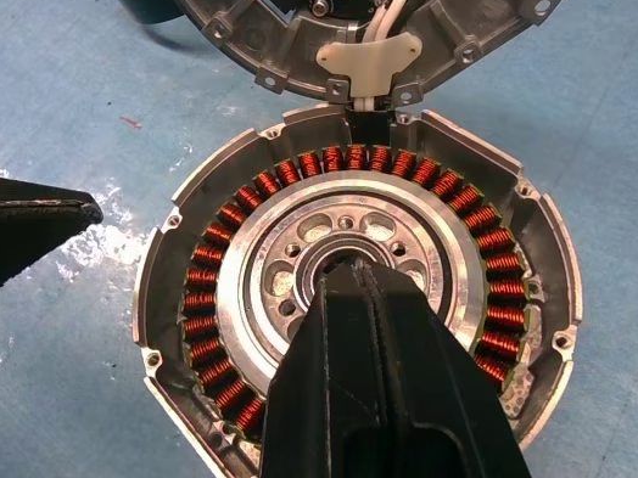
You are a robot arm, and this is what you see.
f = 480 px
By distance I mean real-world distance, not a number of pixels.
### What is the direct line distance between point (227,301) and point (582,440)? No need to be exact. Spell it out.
eight centimetres

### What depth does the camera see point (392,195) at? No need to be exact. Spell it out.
eleven centimetres

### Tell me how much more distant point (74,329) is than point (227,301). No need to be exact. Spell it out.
three centimetres

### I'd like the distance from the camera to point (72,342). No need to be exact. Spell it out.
thirteen centimetres

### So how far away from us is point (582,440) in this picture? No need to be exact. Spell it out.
eleven centimetres

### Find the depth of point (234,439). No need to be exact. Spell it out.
nine centimetres

